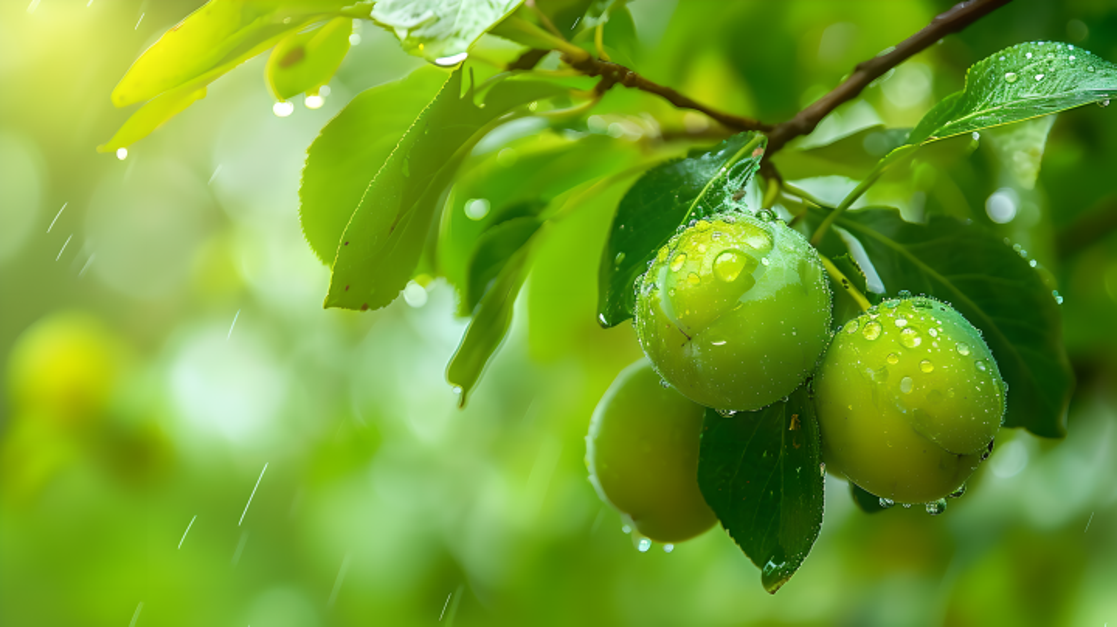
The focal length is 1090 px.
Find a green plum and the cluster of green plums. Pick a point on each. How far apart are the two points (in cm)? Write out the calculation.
Green plum: at (908, 401), depth: about 21.0 cm
Cluster of green plums: at (764, 353), depth: about 20.3 cm
Offset across the image: about 3.1 cm
Depth offset = 21.0 - 20.3 = 0.7 cm
Total distance = sqrt(offset across the image^2 + depth offset^2) = sqrt(3.1^2 + 0.7^2) = 3.2 cm
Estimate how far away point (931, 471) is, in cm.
21.3
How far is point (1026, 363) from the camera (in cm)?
27.5
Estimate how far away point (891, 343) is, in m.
0.21
